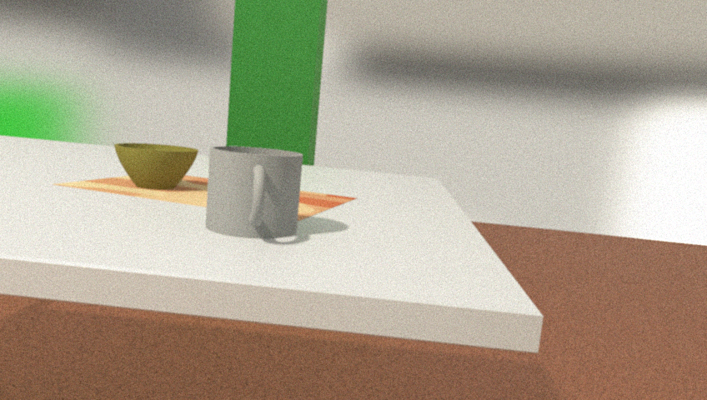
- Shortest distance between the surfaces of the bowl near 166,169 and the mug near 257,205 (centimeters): 16.5
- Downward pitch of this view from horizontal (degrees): 8
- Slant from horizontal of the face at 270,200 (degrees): 90
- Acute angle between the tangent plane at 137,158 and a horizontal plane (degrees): 68
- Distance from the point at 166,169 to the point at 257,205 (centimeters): 29.0
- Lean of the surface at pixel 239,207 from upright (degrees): 0
